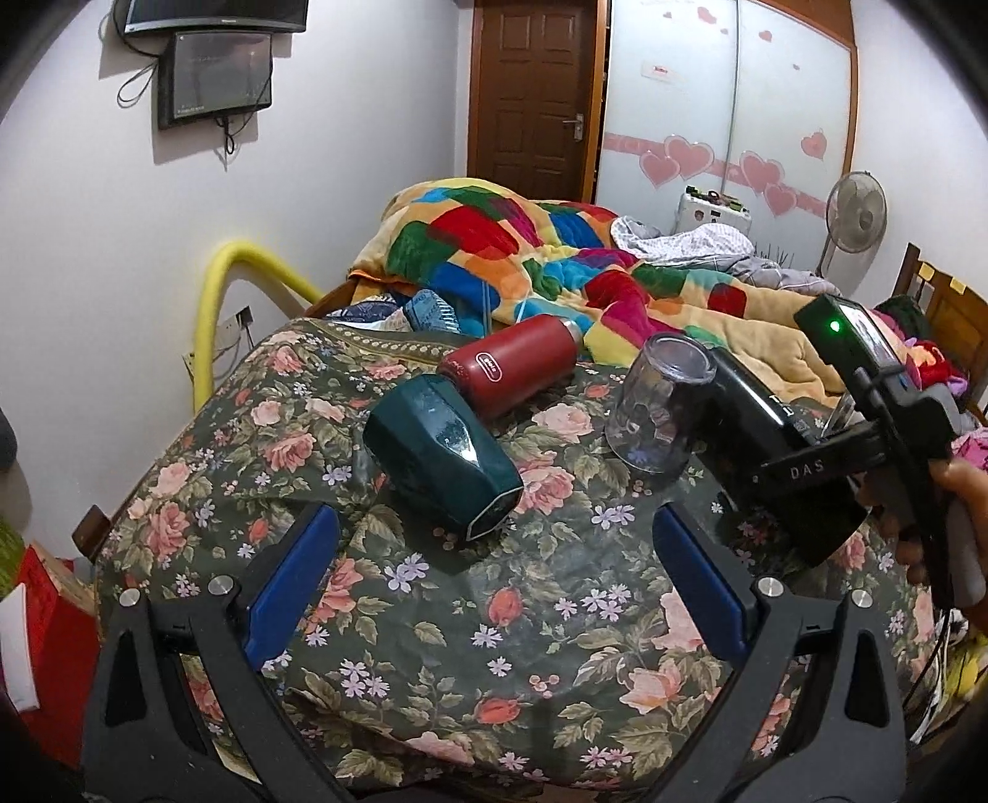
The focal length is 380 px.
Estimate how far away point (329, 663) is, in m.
0.16
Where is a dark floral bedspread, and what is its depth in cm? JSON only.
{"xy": [523, 659], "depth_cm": 16.8}
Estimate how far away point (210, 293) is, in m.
0.86
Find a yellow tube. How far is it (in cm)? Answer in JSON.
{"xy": [234, 252], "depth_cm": 92.4}
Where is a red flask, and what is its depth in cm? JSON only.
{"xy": [499, 372], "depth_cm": 27.2}
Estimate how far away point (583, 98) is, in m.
1.91
